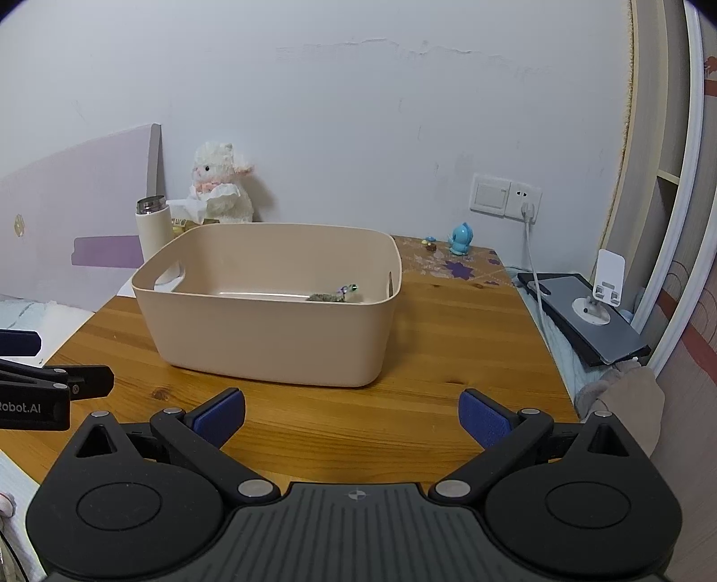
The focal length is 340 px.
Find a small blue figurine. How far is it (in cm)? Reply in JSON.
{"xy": [461, 237], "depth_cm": 68.9}
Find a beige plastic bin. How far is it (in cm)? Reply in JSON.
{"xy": [237, 316], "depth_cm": 30.0}
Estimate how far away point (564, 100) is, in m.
0.541
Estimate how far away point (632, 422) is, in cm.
41.1
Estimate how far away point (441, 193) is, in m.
0.721
